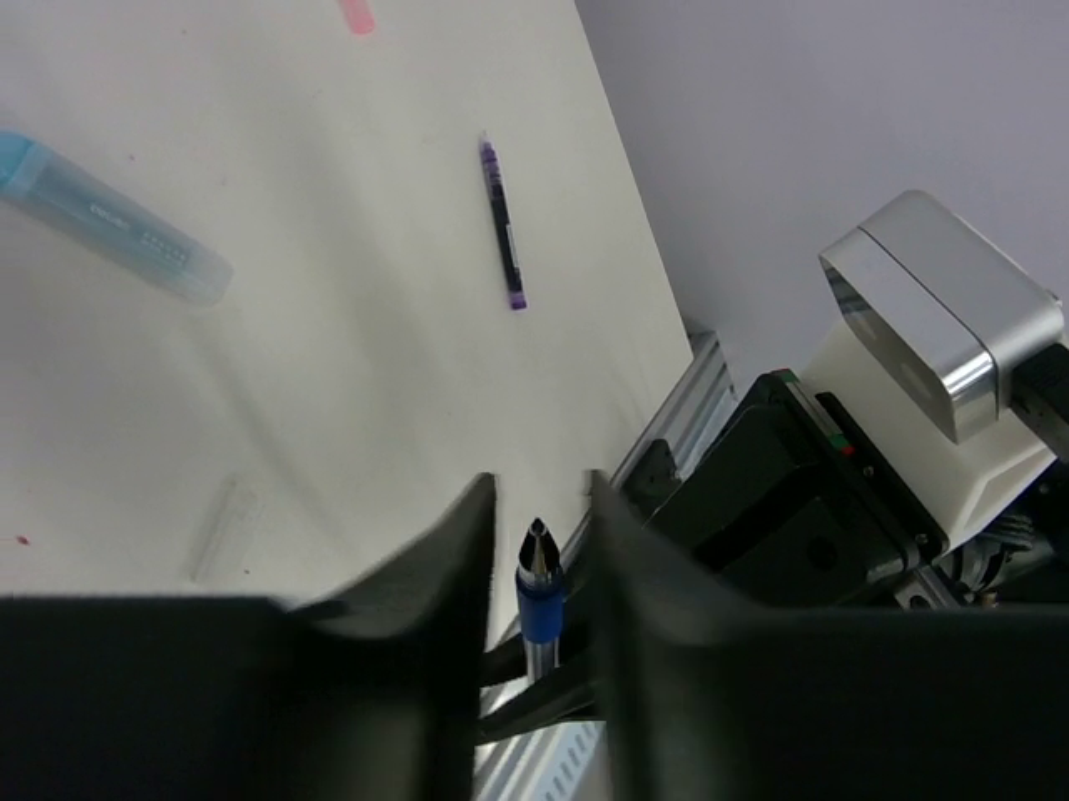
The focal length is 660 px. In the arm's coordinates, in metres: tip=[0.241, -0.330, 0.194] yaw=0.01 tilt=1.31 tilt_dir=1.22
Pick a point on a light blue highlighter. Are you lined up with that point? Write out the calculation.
Light blue highlighter: pixel (50, 187)
Going straight down, the gripper lands at: (168, 520)
Error right in the image ≈ -0.062 m
Error up in the image ≈ 0.112 m
Image right, in the arm's axes = (cos(yaw), sin(yaw)) = (cos(0.01), sin(0.01)) = (1.000, 0.010)
Image up, in the arm's axes = (-sin(yaw), cos(yaw)) = (-0.010, 1.000)
Move = error right × image right + error up × image up = -0.062 × (1.000, 0.010) + 0.112 × (-0.010, 1.000) = (-0.063, 0.111) m
Goal = tip + move = (0.241, -0.330) + (-0.063, 0.111) = (0.178, -0.219) m
Length of the move = √((-0.063)² + 0.111²) = 0.128 m
Lined up (within 0.02 m)? 0.128 ≥ 0.02, so no
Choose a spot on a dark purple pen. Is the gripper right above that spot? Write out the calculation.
Dark purple pen: pixel (488, 154)
Going straight down, the gripper lands at: (168, 520)
Error right in the image ≈ 0.170 m
Error up in the image ≈ 0.256 m
Image right, in the arm's axes = (cos(yaw), sin(yaw)) = (cos(0.01), sin(0.01)) = (1.000, 0.010)
Image up, in the arm's axes = (-sin(yaw), cos(yaw)) = (-0.010, 1.000)
Move = error right × image right + error up × image up = 0.170 × (1.000, 0.010) + 0.256 × (-0.010, 1.000) = (0.167, 0.258) m
Goal = tip + move = (0.241, -0.330) + (0.167, 0.258) = (0.408, -0.072) m
Length of the move = √(0.167² + 0.258²) = 0.307 m
Lined up (within 0.02 m)? 0.307 ≥ 0.02, so no
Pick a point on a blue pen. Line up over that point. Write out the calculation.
Blue pen: pixel (540, 576)
Going straight down, the gripper lands at: (168, 520)
Error right in the image ≈ -0.009 m (as if seen from straight overhead; perspective puts the point's pixel right of the landing spot)
Error up in the image ≈ -0.020 m
Image right, in the arm's axes = (cos(yaw), sin(yaw)) = (cos(0.01), sin(0.01)) = (1.000, 0.010)
Image up, in the arm's axes = (-sin(yaw), cos(yaw)) = (-0.010, 1.000)
Move = error right × image right + error up × image up = -0.009 × (1.000, 0.010) + (-0.020) × (-0.010, 1.000) = (-0.009, -0.020) m
Goal = tip + move = (0.241, -0.330) + (-0.009, -0.020) = (0.232, -0.350) m
Length of the move = √((-0.009)² + (-0.020)²) = 0.022 m
Already lined up (within 0.02 m)? 0.022 ≥ 0.02, so no
